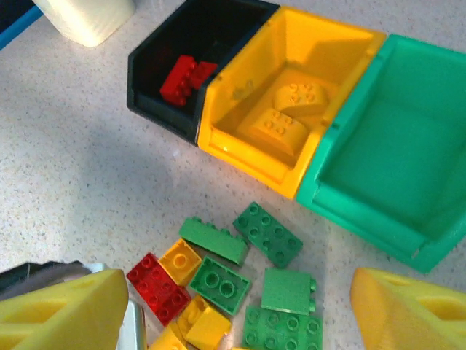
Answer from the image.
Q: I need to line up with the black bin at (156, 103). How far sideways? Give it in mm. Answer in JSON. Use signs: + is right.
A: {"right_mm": -94}
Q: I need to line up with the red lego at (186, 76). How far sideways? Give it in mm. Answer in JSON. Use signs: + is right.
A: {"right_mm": -65}
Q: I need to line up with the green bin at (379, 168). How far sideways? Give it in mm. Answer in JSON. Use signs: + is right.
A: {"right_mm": 148}
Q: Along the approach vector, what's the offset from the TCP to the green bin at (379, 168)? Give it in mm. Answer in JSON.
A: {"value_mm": 200}
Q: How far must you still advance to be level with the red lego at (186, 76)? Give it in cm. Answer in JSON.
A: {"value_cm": 31.9}
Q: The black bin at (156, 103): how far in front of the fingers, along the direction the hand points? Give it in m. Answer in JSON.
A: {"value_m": 0.272}
